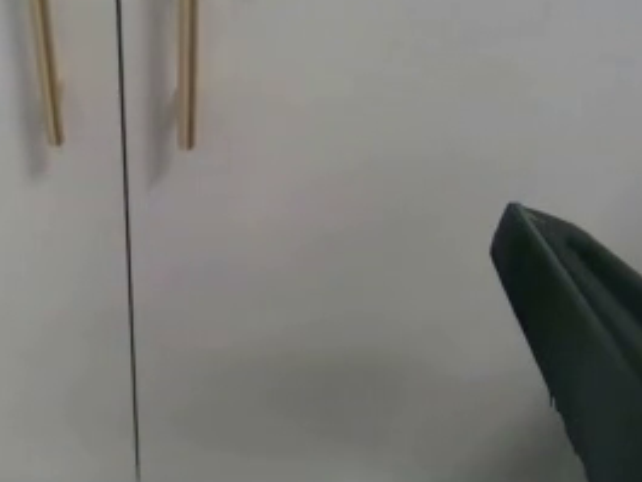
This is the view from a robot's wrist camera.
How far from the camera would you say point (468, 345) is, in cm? The depth is 69.7 centimetres.
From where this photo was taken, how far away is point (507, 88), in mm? It's 521 millimetres away.
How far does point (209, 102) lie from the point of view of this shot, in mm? I'd estimate 493 millimetres.
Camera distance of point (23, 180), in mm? About 514 millimetres from the camera.
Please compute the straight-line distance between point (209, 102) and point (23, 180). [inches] I get 5.6 inches.
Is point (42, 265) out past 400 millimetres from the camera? Yep
